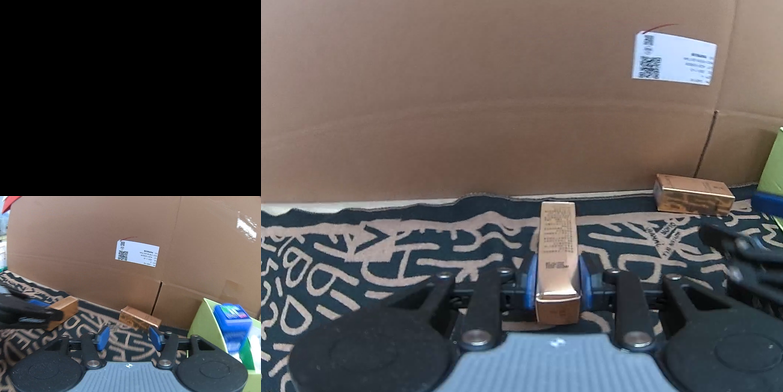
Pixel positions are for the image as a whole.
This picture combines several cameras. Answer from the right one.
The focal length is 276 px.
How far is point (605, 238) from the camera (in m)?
0.21
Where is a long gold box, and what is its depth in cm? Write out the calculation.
Position in the image: (558, 248)
Opposite edges: (537, 263), (578, 263)
Size in the image = 578 − 537 = 41 px
Physical size ≈ 1.9 cm
Depth = focal length × physical size ÷ size in the image = 276 × 1.9 ÷ 41 = 12.8 cm
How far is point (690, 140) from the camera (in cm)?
24.6
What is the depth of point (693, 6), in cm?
16.4
